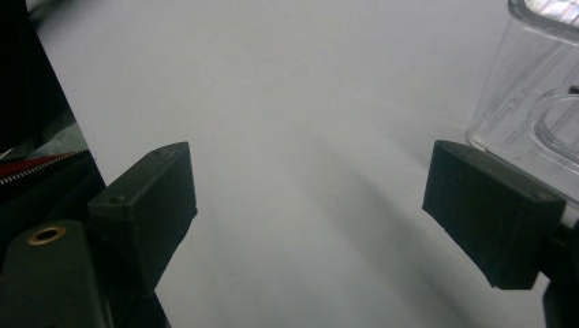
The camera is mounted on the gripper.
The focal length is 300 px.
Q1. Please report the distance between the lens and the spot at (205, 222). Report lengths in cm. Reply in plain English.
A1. The spot at (205, 222) appears at a camera distance of 16.6 cm.

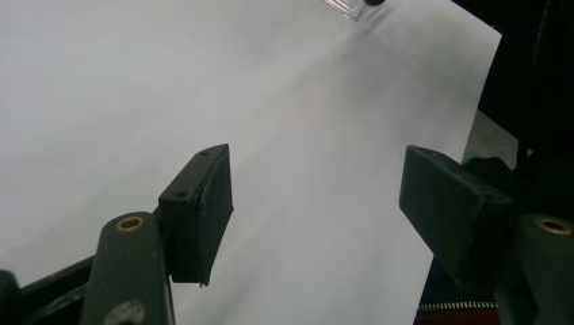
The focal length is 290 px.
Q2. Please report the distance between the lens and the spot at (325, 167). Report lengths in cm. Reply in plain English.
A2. The spot at (325, 167) appears at a camera distance of 21.3 cm.

